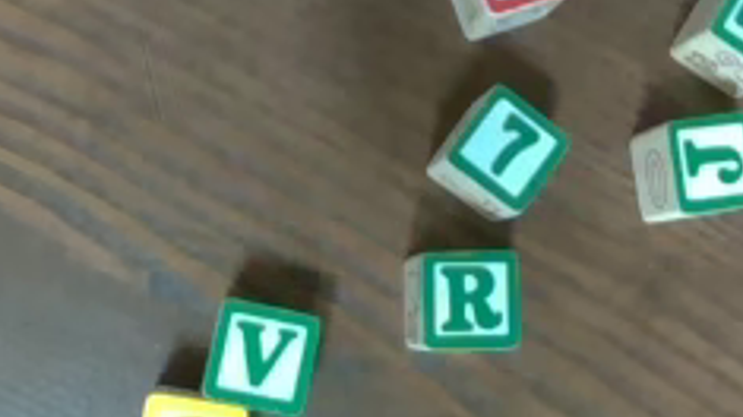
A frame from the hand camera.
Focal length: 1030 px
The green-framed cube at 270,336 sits 305 mm from the camera.
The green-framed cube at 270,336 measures 30 mm across.
